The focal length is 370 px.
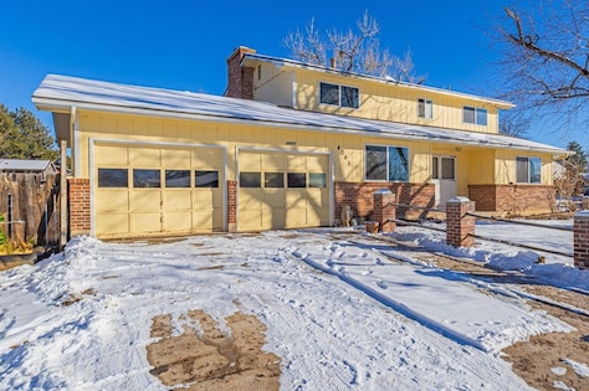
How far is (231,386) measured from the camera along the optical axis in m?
2.85

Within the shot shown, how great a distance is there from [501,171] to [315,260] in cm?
1218

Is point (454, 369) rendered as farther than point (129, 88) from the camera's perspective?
No

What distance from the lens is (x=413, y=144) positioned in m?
13.0

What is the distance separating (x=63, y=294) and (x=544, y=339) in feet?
18.3

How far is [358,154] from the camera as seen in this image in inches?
476

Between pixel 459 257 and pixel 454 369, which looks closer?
pixel 454 369

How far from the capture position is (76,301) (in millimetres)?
4743

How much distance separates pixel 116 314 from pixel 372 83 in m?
13.4

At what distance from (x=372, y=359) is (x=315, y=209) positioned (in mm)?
8458

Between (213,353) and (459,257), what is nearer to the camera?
(213,353)

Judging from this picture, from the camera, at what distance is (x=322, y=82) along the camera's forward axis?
1434 cm

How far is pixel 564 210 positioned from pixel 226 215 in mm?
16703

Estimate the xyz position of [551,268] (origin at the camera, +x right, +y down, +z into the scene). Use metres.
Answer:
(4.14, 1.18, 5.62)

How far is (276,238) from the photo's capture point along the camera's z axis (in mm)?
9148

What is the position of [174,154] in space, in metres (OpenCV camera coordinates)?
(-3.07, -1.09, 9.87)

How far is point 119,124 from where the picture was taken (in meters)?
9.23

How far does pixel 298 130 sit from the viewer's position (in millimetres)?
11044

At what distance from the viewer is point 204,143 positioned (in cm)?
1011

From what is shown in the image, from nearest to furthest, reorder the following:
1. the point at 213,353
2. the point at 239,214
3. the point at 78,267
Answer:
the point at 213,353
the point at 78,267
the point at 239,214

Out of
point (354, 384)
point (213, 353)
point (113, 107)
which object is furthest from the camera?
point (113, 107)

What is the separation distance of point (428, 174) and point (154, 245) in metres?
9.68

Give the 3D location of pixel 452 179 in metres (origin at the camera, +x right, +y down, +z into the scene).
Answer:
(6.96, -0.73, 15.47)
